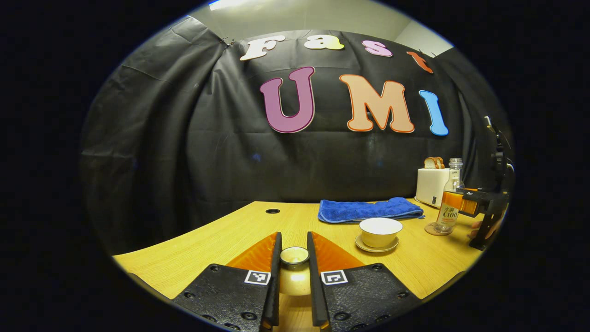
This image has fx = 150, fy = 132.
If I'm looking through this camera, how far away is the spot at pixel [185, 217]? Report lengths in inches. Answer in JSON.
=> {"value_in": 19.7}
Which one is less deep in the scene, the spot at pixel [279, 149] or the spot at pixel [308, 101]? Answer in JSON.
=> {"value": "spot at pixel [308, 101]"}
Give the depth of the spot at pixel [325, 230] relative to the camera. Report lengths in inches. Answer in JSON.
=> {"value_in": 13.5}
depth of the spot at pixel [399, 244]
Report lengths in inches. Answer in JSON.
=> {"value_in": 8.2}
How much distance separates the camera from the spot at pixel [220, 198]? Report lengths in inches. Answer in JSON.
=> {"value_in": 24.0}
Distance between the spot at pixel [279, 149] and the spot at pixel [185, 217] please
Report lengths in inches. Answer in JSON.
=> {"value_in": 22.5}
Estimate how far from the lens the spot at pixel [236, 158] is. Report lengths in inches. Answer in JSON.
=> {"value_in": 25.4}
